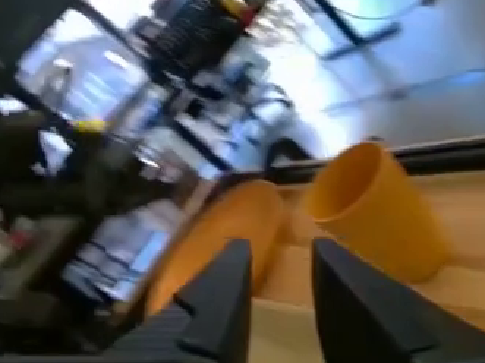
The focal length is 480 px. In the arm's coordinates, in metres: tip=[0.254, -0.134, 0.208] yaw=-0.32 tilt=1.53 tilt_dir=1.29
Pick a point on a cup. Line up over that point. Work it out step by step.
Cup: pixel (378, 210)
Where the gripper would land: below the image
Offset right in the image ≈ -0.005 m
Offset up in the image ≈ 0.204 m
Image right, in the arm's axes = (cos(yaw), sin(yaw)) = (cos(-0.32), sin(-0.32)) = (0.949, -0.315)
Image up, in the arm's axes = (-sin(yaw), cos(yaw)) = (0.315, 0.949)
Move = offset right * image right + offset up * image up = -0.005 * (0.949, -0.315) + 0.204 * (0.315, 0.949) = (0.060, 0.195) m
Target = tip + move = (0.254, -0.134) + (0.060, 0.195) = (0.314, 0.061) m
Distance to move = sqrt(0.060^2 + 0.195^2) = 0.204 m
Lined up to begin with (within 0.02 m)? 0.204 >= 0.02, so no
